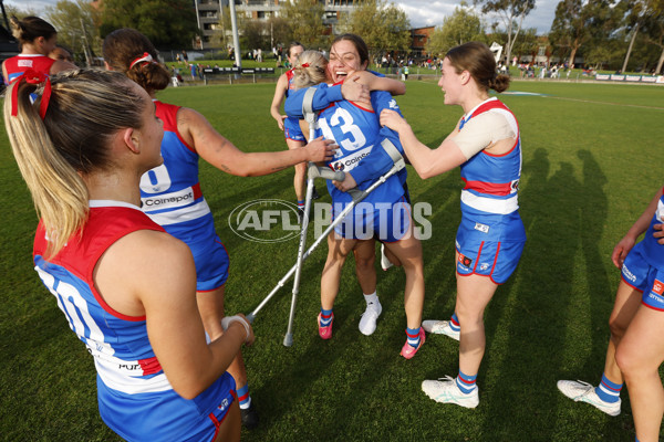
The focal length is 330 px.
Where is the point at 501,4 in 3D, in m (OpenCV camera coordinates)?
(29.87, -38.04, 58.47)

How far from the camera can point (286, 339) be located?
10.3 feet

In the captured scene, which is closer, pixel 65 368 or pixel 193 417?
pixel 193 417

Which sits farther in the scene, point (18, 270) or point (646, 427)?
point (18, 270)

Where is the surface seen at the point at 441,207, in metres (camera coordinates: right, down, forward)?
(2.09, -0.27, 6.38)

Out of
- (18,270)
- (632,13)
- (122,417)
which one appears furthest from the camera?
(632,13)

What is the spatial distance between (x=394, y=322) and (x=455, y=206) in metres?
3.55

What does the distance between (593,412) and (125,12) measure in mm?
69114

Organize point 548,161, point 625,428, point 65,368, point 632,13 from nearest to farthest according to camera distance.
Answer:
point 625,428 → point 65,368 → point 548,161 → point 632,13

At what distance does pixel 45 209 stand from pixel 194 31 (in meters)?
69.9

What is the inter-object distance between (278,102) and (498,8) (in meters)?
70.7

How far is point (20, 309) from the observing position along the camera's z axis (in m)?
3.68

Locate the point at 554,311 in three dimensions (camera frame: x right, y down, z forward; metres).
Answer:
(2.52, 1.02, 3.76)

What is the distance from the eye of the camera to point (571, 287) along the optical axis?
414 centimetres

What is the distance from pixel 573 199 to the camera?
6.68 meters

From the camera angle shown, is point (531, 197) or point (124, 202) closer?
point (124, 202)

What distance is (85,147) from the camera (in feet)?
3.50

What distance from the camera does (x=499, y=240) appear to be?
2.33 metres

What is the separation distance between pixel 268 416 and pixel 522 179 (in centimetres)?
744

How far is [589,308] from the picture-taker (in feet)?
12.4

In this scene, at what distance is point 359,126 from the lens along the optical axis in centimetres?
260

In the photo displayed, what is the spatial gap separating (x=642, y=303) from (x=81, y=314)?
2892 millimetres

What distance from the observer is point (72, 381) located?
289cm
